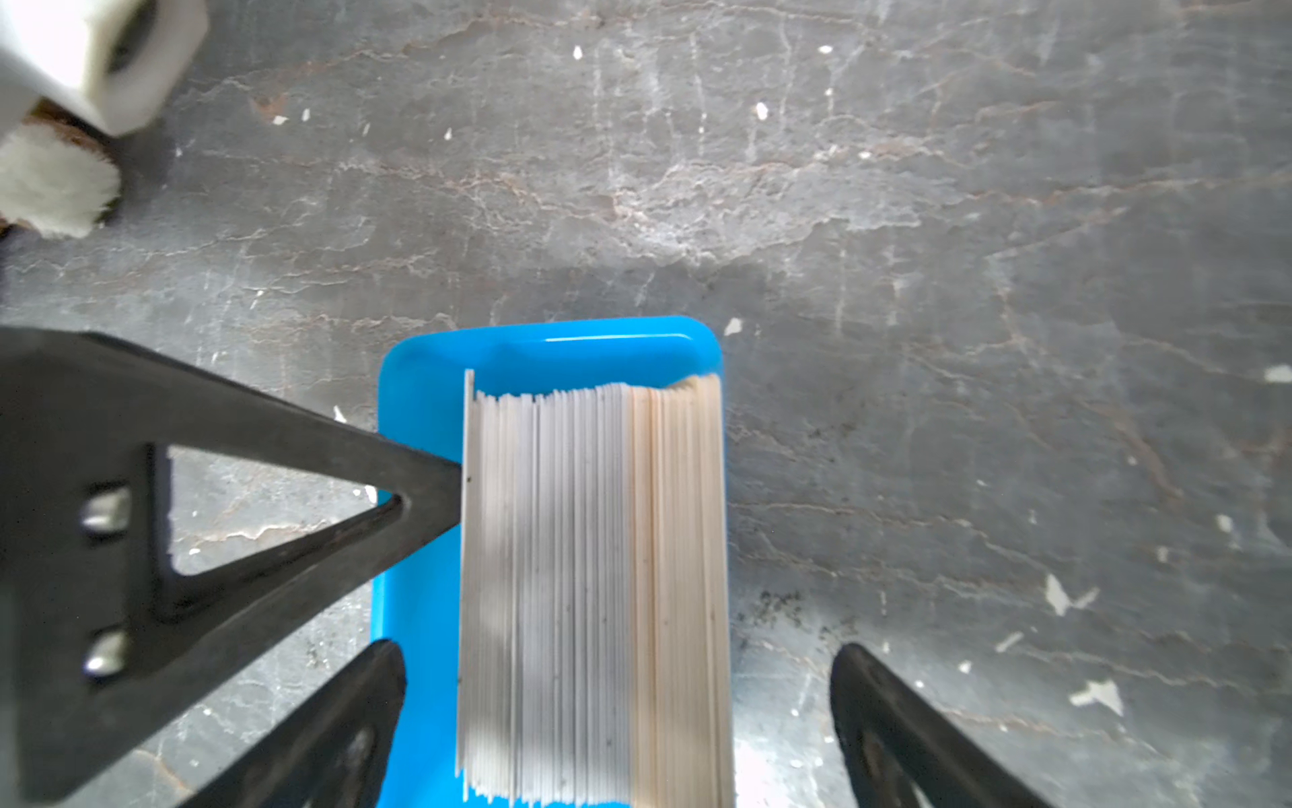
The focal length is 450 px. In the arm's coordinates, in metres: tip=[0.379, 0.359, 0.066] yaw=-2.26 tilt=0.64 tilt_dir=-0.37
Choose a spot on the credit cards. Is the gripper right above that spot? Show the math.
Credit cards: pixel (594, 559)
Spot straight below the gripper: (617, 656)
Error right in the image ≈ -0.006 m
Error up in the image ≈ 0.018 m
Image right, in the arm's axes = (cos(yaw), sin(yaw)) = (cos(-2.26), sin(-2.26)) = (-0.636, -0.772)
Image up, in the arm's axes = (-sin(yaw), cos(yaw)) = (0.772, -0.636)
Move = error right * image right + error up * image up = -0.006 * (-0.636, -0.772) + 0.018 * (0.772, -0.636) = (0.018, -0.007) m
Goal = tip + move = (0.379, 0.359) + (0.018, -0.007) = (0.397, 0.352) m
Length of the move = sqrt(0.018^2 + (-0.007)^2) = 0.019 m
Lined up (within 0.02 m)? 0.019 < 0.02, so yes
